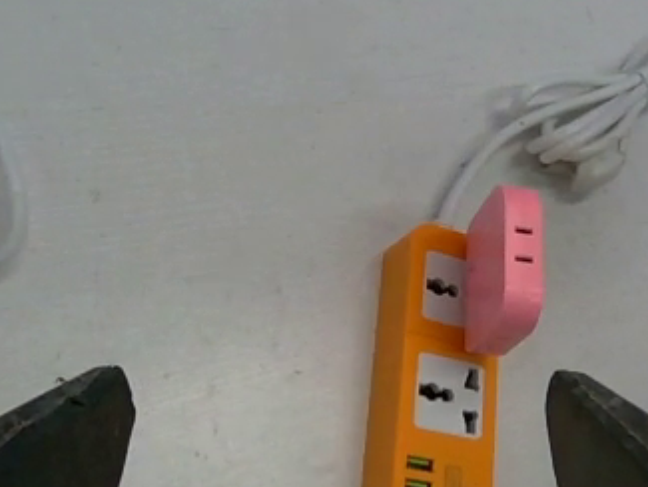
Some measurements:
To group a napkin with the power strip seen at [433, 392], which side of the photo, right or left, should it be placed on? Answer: right
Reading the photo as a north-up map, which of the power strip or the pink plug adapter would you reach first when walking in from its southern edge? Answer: the power strip
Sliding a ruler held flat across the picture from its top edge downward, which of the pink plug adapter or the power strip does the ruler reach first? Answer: the pink plug adapter
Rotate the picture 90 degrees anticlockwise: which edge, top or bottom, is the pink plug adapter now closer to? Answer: top
